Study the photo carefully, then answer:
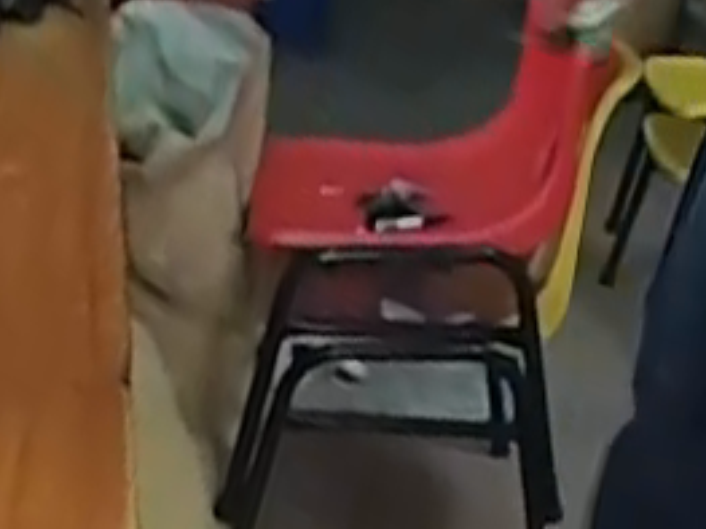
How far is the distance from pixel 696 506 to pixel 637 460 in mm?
82

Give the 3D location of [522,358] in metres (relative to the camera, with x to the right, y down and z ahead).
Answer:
(0.166, 0.093, 1.492)

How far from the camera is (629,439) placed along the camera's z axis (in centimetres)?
122.6

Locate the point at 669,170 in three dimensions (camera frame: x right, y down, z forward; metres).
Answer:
(0.479, -0.143, 2.281)

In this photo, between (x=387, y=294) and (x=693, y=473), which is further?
(x=387, y=294)

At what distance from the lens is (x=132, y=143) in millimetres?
1425

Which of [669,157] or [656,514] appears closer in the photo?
[656,514]

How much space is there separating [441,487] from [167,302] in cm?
54.2

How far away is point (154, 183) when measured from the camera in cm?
145.8

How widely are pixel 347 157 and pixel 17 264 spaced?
3.248 ft

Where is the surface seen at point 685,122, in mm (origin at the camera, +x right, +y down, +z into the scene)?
(480, -206, 2176)

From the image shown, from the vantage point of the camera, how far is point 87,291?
81.0 centimetres

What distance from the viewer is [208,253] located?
152.7cm

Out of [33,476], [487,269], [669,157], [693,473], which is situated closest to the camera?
[33,476]

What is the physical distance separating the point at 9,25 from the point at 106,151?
1.363ft

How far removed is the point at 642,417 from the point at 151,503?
518 mm

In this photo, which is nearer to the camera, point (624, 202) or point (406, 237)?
point (406, 237)

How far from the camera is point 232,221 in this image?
151.8 cm

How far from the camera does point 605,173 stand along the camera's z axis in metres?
2.456

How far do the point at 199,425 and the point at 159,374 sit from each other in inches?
4.88

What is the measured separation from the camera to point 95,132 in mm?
1086

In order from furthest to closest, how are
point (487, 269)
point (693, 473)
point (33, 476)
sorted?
point (487, 269) > point (693, 473) > point (33, 476)

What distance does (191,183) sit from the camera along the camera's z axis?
58.41 inches
